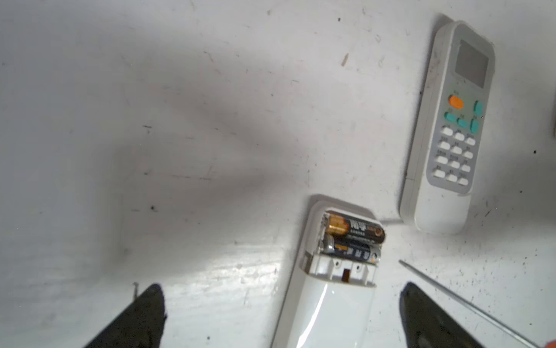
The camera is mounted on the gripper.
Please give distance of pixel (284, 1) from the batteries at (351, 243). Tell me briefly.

Close to 12.9 cm.

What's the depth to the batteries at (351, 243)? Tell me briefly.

15.1 cm from the camera.

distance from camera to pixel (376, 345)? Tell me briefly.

About 18.8 cm from the camera.

